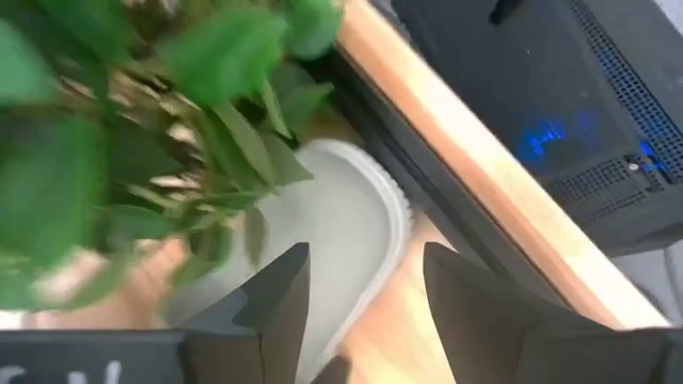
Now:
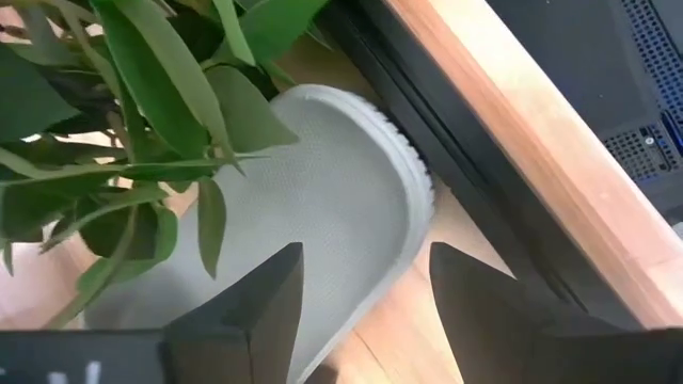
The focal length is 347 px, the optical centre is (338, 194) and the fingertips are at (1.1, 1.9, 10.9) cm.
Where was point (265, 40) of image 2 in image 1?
[292, 116]
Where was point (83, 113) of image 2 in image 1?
[183, 166]
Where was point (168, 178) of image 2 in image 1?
[231, 203]
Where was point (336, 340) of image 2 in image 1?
[342, 332]
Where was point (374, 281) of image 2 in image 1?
[368, 279]
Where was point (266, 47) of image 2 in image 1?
[292, 120]
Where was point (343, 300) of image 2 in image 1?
[345, 295]
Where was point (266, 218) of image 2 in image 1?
[293, 231]
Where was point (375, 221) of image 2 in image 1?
[369, 233]
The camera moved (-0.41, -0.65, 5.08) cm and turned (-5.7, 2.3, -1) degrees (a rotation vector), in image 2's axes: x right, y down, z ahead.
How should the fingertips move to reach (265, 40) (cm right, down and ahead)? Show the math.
Match in image 1: (292, 116)
Lens distortion: small
Without the rotation = (292, 116) rotated by (5.7, -2.3, 1) degrees = (278, 77)
Shift in y = 77 − 40 = 37 px
Pixels from centre = 77 − 194 = -117 px
Depth = (focal length × move down − pixels from centre × move ahead) / shift = (347 × (-0.65) − (-117) × 5.08) / 37 = (-225.55 − (-594.36)) / 37 = 368.81 / 37 = 10.0 cm
Right of the camera = (x − centre x) × depth / focal length = (265 − 338) × 10.0 / 347 = -2.1 cm
Down from the camera = (y − centre y) × depth / focal length = (40 − 194) × 10.0 / 347 = -4.4 cm
Offset = (right, down, depth) − fingertips = (-2.1, -4.4, 10.0) − (1.1, 1.9, 10.9) = (-3.2, -6.3, -0.9) cm
Would closing now pinch that exact spot? no
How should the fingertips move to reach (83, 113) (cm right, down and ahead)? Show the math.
Match in image 1: (183, 166)
Lens distortion: small
Without the rotation = (183, 166) rotated by (5.7, -2.3, 1) degrees = (165, 127)
Shift in x = 165 − 83 = 82 px
Pixels from centre = 165 − 338 = -173 px
Depth = (focal length × move right − pixels from centre × move ahead) / shift = (347 × (-0.41) − (-173) × 5.08) / 82 = (-142.27 − (-878.84)) / 82 = 736.57 / 82 = 9.0 cm
Right of the camera = (x − centre x) × depth / focal length = (83 − 338) × 9.0 / 347 = -6.6 cm
Down from the camera = (y − centre y) × depth / focal length = (113 − 194) × 9.0 / 347 = -2.1 cm
Offset = (right, down, depth) − fingertips = (-6.6, -2.1, 9.0) − (1.1, 1.9, 10.9) = (-7.7, -4.0, -1.9) cm
Would closing now pinch that exact spot? no
